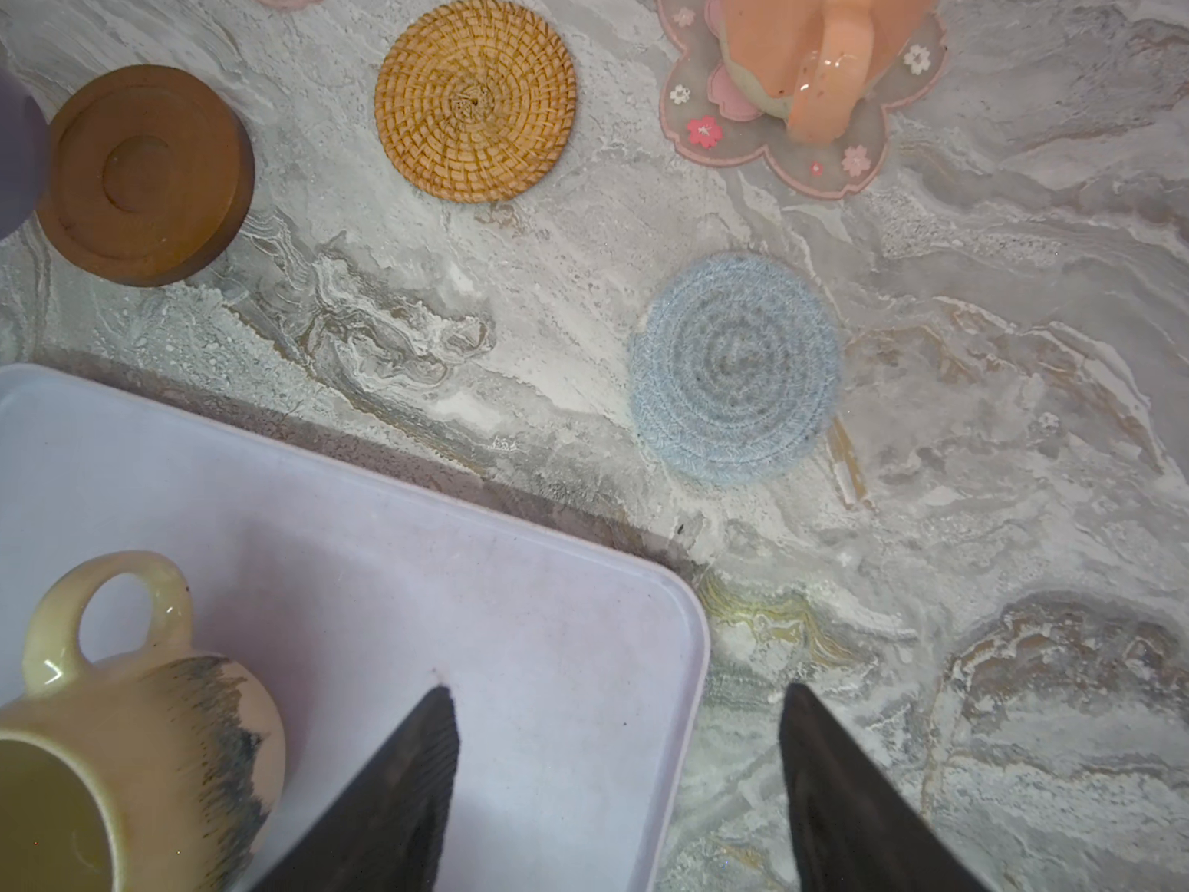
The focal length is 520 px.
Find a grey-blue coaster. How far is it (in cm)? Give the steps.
Position in the image: (734, 371)
Edge pixels: (729, 251), (739, 483)
Size in pixels = √((739 - 729)² + (483 - 251)²) = 232 px
Actual size ≈ 10.9 cm
Depth = focal length × actual size / size in pixels = 520 × 10.9 / 232 = 24.4 cm
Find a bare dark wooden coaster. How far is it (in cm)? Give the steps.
Position in the image: (144, 175)
Edge pixels: (129, 284), (169, 67)
Size in pixels = √((169 - 129)² + (284 - 67)²) = 221 px
Actual size ≈ 11.1 cm
Depth = focal length × actual size / size in pixels = 520 × 11.1 / 221 = 26.1 cm
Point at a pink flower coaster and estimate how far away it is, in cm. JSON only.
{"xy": [829, 163], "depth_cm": 27.0}
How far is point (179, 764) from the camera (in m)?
0.177
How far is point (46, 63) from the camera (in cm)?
28.7
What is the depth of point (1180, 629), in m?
0.242
